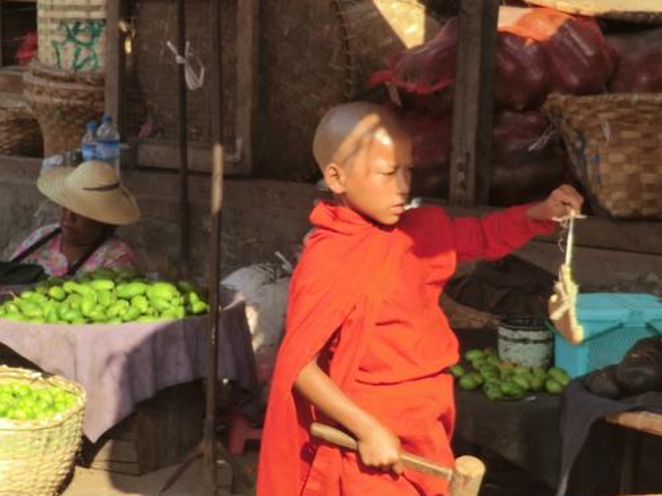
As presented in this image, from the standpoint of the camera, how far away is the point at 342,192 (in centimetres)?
425

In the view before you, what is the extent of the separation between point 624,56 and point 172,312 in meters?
2.50

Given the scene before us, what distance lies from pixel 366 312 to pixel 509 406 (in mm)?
1595

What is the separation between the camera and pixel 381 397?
4202 mm

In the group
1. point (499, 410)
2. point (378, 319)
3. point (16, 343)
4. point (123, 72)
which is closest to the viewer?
point (378, 319)

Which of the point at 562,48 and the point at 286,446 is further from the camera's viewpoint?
the point at 562,48

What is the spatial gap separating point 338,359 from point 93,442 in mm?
2806

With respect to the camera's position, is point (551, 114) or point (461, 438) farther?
point (551, 114)

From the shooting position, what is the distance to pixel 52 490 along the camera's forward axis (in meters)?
6.42

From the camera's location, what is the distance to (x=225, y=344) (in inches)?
262

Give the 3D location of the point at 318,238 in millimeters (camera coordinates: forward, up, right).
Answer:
(4231, 24, -33)

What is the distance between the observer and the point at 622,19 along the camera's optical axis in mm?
8616

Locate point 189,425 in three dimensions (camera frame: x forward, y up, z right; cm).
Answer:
(687, -76, -61)

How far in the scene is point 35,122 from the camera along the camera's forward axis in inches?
372

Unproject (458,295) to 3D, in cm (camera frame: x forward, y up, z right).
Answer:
(705, -21, 56)

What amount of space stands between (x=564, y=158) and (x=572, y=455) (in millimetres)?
2552

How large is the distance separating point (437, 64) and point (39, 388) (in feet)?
7.90

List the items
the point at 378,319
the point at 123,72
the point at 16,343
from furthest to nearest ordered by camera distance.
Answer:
the point at 123,72 > the point at 16,343 > the point at 378,319

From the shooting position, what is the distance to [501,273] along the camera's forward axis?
712cm

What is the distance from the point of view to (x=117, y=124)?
8.54 meters

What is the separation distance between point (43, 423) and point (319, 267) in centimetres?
238

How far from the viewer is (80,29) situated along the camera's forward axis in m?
9.18

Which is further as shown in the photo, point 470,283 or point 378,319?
point 470,283
